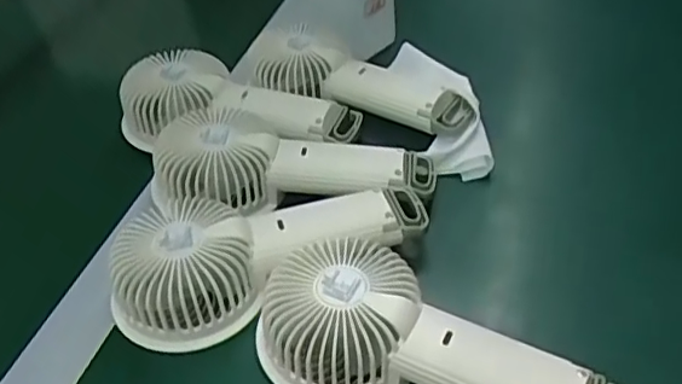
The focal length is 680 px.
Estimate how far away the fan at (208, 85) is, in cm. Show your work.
Endpoints: (121, 124), (361, 113)
Physical size ≈ 17.8 cm
Size in the image = sqrt((361 - 121)^2 + (124 - 113)^2) = 240 px
Distance from the camera = focal length * physical size / size in the image = 680 * 17.8 / 240 = 50.4 cm
